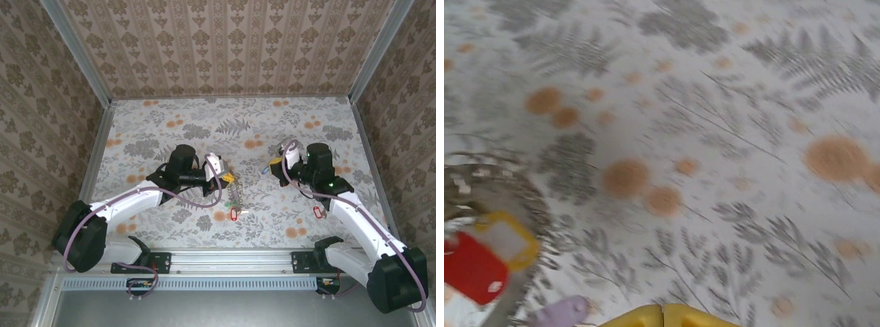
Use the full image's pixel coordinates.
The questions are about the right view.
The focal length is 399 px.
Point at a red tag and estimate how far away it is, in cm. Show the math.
Pixel: (470, 268)
Endpoints: (456, 290), (485, 246)
Apparent size = sqrt((485 - 456)**2 + (290 - 246)**2) = 53 px
True size ~ 2.3 cm
Distance from the camera = focal length * true size / apparent size = 399 * 2.3 / 53 = 17.3 cm
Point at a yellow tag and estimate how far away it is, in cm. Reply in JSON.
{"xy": [510, 235], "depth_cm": 19.8}
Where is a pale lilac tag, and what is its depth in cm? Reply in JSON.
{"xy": [558, 316], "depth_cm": 28.2}
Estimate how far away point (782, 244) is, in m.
0.285
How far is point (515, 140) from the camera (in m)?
0.395
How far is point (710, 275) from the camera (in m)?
0.281
